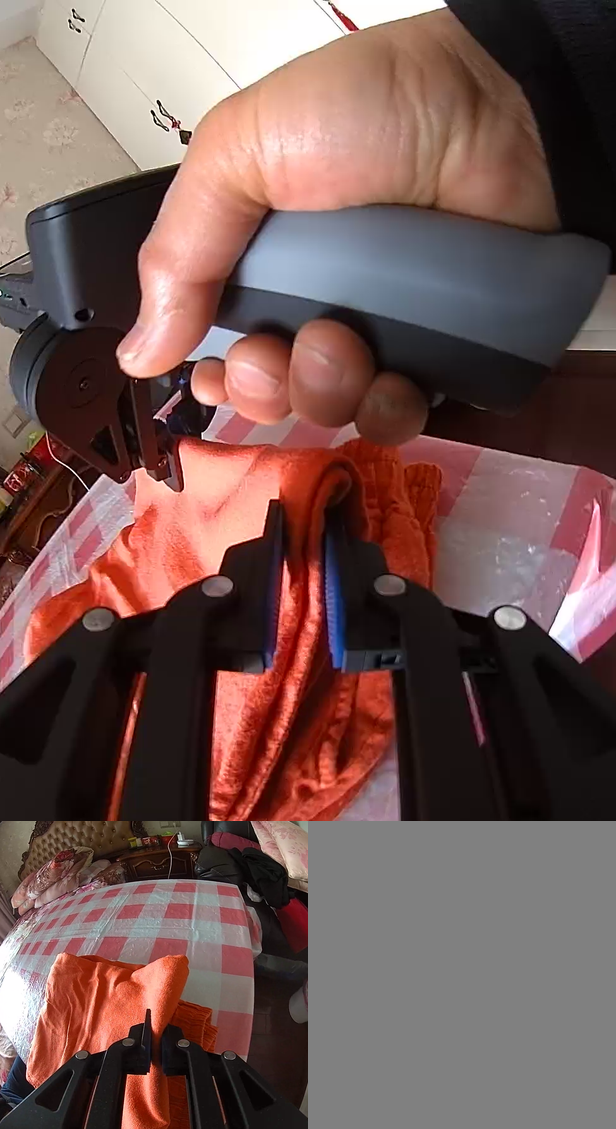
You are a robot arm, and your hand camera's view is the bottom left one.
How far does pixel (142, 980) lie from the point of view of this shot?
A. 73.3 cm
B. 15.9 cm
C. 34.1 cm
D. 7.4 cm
B
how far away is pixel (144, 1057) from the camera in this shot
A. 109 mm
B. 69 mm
B
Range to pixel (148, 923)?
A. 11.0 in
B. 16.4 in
A
